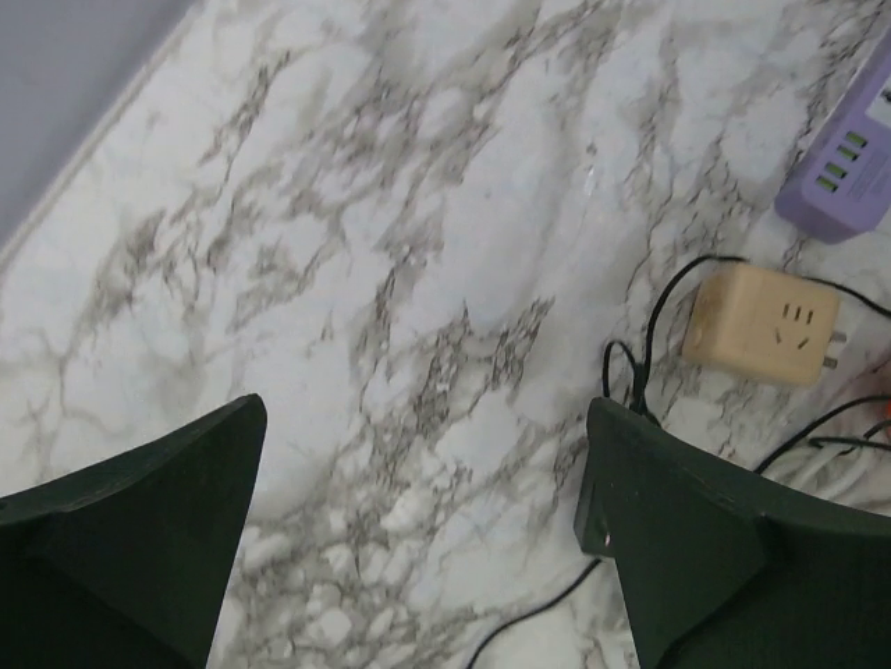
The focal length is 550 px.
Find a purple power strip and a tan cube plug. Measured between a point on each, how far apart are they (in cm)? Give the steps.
Purple power strip: at (837, 191), depth ≈ 31.7 cm
Tan cube plug: at (762, 324), depth ≈ 29.0 cm
Difference in the image plane ≈ 9.9 cm
Depth difference = 31.7 - 29.0 = 2.7 cm
Straight-line distance = sqrt(difference in the image plane^2 + depth difference^2) = sqrt(9.9^2 + 2.7^2) = 10.3 cm
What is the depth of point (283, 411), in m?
0.369
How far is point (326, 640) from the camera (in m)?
0.358
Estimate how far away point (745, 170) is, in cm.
35.2
